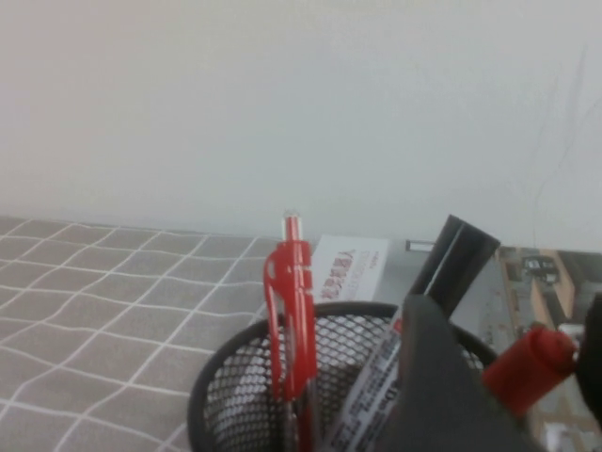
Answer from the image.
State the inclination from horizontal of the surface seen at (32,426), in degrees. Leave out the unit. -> 2
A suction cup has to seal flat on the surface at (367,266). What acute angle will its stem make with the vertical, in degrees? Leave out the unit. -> 3
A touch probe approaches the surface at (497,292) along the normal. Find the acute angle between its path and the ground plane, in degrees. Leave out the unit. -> 90
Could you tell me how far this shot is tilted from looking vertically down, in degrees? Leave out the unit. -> 68
